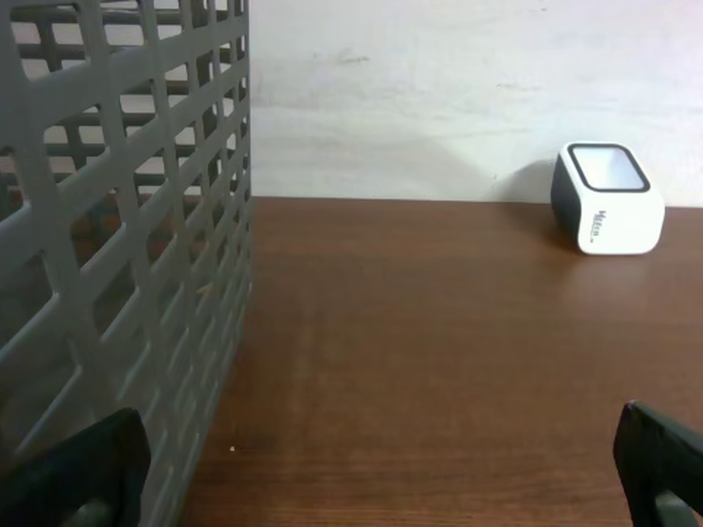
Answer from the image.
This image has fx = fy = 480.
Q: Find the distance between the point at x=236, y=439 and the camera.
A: About 30.3 cm.
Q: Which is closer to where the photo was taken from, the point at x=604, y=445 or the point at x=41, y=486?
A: The point at x=41, y=486.
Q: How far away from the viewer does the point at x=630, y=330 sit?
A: About 38.7 cm.
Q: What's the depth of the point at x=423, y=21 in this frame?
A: About 52.4 cm.
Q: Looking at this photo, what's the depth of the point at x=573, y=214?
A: About 49.6 cm.
